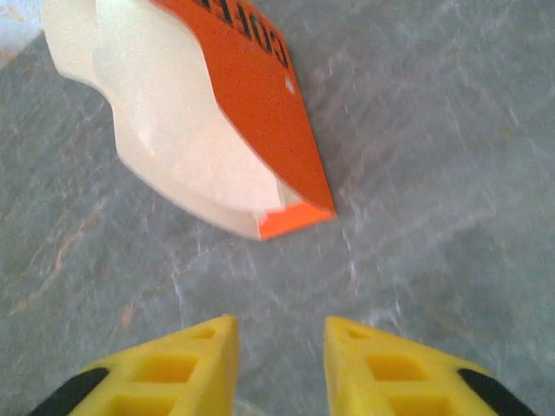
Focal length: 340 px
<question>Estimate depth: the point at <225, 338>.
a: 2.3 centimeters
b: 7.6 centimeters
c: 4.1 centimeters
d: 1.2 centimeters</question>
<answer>b: 7.6 centimeters</answer>
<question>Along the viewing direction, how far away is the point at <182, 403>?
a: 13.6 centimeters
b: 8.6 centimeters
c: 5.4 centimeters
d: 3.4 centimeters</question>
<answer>c: 5.4 centimeters</answer>
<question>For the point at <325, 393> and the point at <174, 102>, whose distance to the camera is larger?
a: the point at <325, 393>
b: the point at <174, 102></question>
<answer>a: the point at <325, 393></answer>
